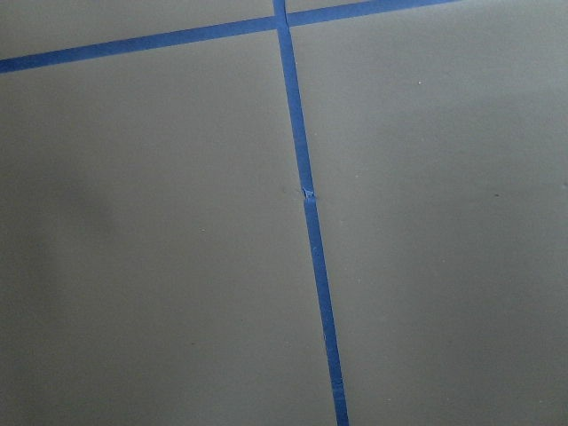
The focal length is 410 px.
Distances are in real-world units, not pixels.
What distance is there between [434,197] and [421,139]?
0.154 ft

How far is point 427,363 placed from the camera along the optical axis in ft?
1.127

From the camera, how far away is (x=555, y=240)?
335mm

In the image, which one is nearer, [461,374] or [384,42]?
[384,42]

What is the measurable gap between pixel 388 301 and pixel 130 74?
27.1 cm

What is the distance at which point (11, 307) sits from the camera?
333 mm

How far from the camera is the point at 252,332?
0.339 metres

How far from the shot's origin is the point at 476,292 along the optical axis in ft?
1.109

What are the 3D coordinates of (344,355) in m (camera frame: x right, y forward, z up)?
(0.050, 0.342, -0.116)

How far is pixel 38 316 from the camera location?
0.334m

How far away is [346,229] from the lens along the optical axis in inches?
13.06

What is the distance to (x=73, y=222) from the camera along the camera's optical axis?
327mm

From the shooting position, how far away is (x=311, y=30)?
31.5cm

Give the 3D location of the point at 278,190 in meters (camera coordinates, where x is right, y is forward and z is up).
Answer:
(-0.005, 0.328, 0.020)

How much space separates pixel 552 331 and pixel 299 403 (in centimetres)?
21.9

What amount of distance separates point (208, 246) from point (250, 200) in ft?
0.166

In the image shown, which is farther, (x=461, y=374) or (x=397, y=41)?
(x=461, y=374)

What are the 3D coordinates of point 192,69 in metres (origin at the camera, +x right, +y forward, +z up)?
(-0.071, 0.317, 0.112)

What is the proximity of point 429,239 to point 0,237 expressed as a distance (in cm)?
34.3
